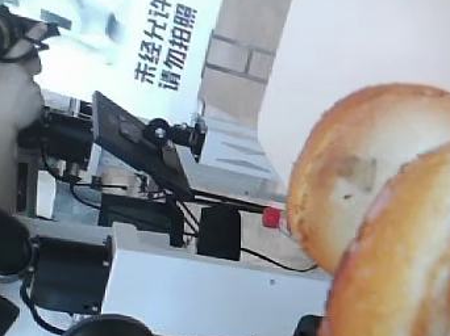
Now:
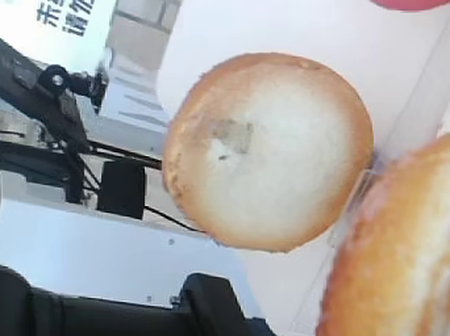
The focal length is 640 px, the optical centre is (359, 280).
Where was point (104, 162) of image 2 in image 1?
[202, 208]
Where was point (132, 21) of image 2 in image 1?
[221, 72]
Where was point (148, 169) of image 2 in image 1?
[242, 213]
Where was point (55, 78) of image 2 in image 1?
[158, 130]
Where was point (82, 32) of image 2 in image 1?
[176, 86]
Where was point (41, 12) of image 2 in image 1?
[139, 71]
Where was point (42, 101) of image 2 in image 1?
[147, 154]
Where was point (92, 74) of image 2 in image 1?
[191, 124]
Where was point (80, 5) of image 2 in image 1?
[174, 62]
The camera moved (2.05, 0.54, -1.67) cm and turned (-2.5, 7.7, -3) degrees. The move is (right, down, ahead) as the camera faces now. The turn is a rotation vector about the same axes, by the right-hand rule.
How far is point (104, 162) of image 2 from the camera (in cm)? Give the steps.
Same point in image 1: (202, 208)
Lens distortion: small
Corrected for the turn = (202, 208) rotated by (2.5, -7.7, 3) degrees = (111, 165)
Parallax in x = 111 - 104 = 7 px, too small to triangulate
Depth by eye ≈ 249.4 cm
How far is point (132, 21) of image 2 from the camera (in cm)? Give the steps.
Same point in image 1: (221, 72)
Lens distortion: small
Corrected for the turn = (221, 72) rotated by (2.5, -7.7, 3) degrees = (137, 22)
Parallax in x = 137 - 132 = 5 px, too small to triangulate
Depth by eye ≈ 280.0 cm
